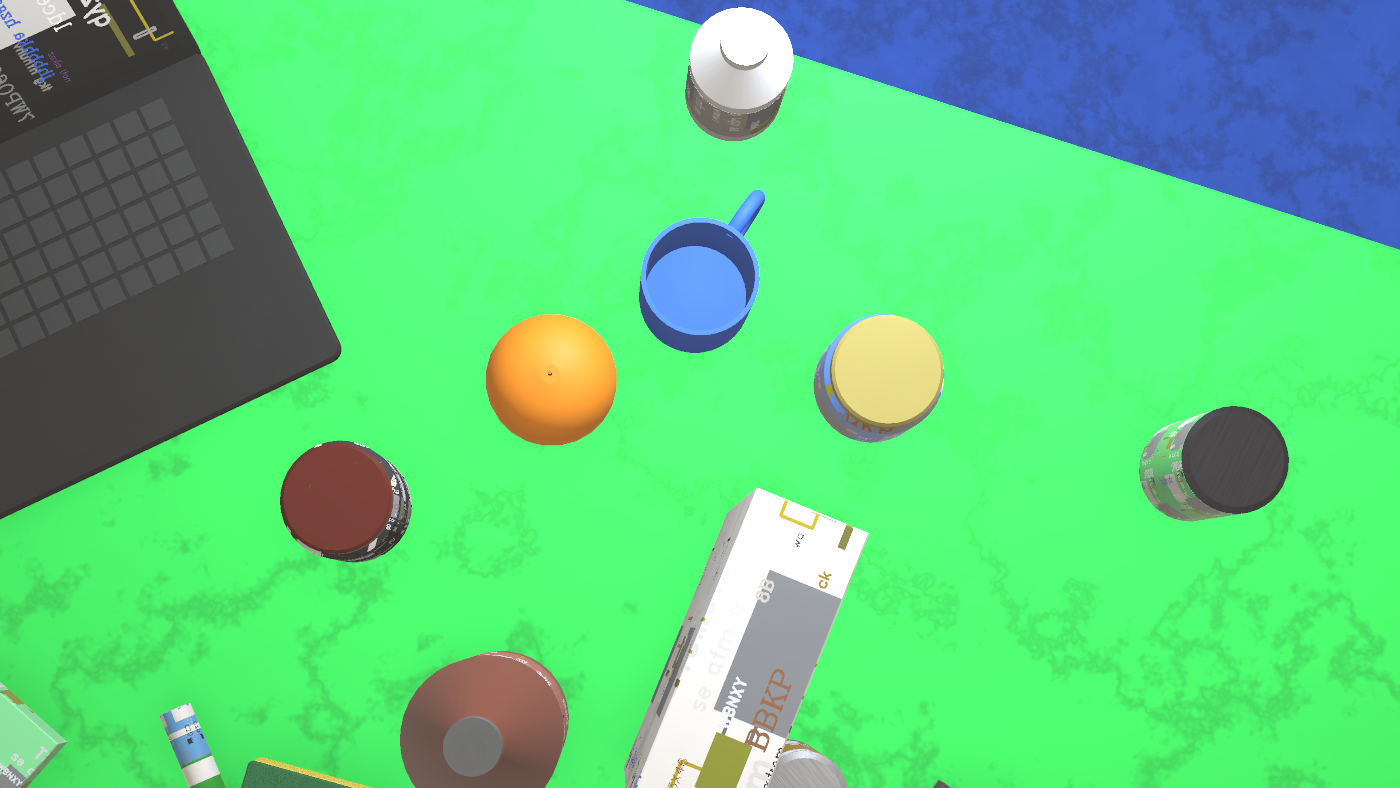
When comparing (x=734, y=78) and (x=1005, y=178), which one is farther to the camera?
(x=1005, y=178)

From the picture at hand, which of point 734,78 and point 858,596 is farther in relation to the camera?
point 858,596

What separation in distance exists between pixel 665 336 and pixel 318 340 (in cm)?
22.6

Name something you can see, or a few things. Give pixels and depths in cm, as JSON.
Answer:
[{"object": "mug", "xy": [701, 280], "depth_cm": 151.8}]

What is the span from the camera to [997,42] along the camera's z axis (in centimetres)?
243.2

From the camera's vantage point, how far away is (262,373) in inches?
58.80

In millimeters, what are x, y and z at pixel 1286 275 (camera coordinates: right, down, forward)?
(391, -79, 1538)

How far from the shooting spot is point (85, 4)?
4.721 feet

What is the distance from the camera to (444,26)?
1532 millimetres

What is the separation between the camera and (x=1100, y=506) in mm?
1519

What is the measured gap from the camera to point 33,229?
4.907 feet

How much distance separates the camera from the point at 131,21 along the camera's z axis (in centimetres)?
146.6

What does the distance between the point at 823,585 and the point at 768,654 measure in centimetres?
4.6

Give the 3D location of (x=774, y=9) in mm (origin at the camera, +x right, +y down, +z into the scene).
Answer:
(78, -404, 2426)

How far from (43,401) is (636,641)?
413 millimetres

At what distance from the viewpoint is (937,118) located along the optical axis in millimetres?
1539

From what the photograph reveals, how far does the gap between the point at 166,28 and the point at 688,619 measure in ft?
1.66
